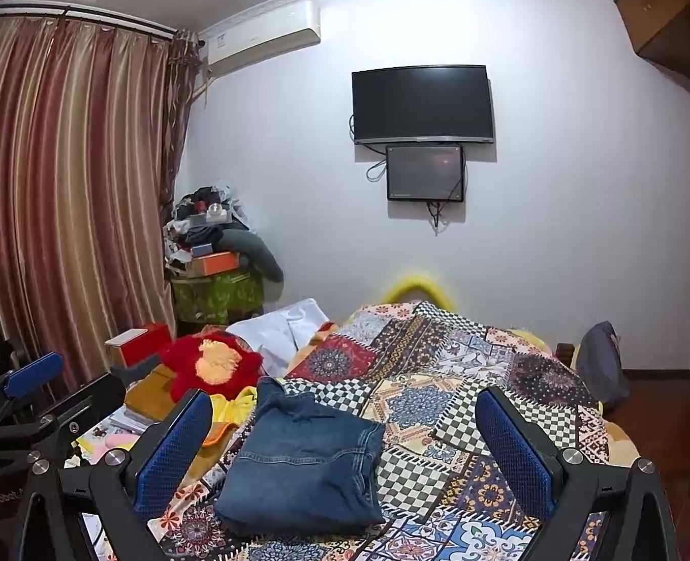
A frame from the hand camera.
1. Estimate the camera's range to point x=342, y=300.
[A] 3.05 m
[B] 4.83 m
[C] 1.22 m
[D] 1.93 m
[D]
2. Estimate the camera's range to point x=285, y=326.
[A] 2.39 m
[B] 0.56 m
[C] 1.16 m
[C]
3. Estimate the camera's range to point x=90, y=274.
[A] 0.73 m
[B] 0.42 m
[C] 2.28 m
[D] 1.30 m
[D]
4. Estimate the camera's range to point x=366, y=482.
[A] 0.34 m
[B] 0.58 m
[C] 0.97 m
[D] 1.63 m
[A]
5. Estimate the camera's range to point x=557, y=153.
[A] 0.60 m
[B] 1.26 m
[B]
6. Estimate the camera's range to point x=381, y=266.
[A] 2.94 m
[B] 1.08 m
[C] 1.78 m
[C]
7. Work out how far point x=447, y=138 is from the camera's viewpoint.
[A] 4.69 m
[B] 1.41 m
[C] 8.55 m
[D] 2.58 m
[B]
